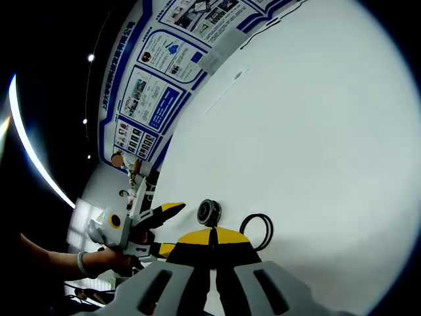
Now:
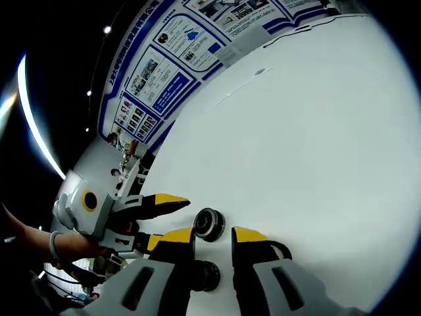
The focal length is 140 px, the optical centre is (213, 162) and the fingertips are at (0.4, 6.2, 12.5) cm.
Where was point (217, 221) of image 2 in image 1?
[214, 208]
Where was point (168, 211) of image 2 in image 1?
[171, 215]
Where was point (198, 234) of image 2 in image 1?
[200, 221]
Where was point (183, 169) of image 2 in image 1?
[185, 176]
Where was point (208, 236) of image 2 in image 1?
[208, 222]
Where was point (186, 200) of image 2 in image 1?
[182, 203]
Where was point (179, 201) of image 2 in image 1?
[178, 205]
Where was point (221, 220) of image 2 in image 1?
[217, 207]
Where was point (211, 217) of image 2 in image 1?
[209, 206]
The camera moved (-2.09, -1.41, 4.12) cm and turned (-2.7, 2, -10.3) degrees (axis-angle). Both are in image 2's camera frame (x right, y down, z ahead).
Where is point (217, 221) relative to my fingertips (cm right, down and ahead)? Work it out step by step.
Match in image 1: (214, 208)
Lens distortion: too large to triangulate
Depth ≈ 15.4 cm
Right of the camera ≈ 0.5 cm
Down from the camera ≈ 6.9 cm
Offset = (right, down, depth) - fingertips = (0.5, 6.9, 15.4) - (0.4, 6.2, 12.5) = (0.1, 0.7, 2.9) cm
Between the fingers? no
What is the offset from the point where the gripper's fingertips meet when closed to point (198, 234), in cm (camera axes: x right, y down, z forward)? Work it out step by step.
Match in image 1: (200, 221)
Lens distortion: too large to triangulate
Depth ≈ 15.9 cm
Right of the camera ≈ -1.9 cm
Down from the camera ≈ 9.1 cm
Offset = (right, down, depth) - fingertips = (-1.9, 9.1, 15.9) - (0.4, 6.2, 12.5) = (-2.3, 2.9, 3.4) cm
Between the fingers? no
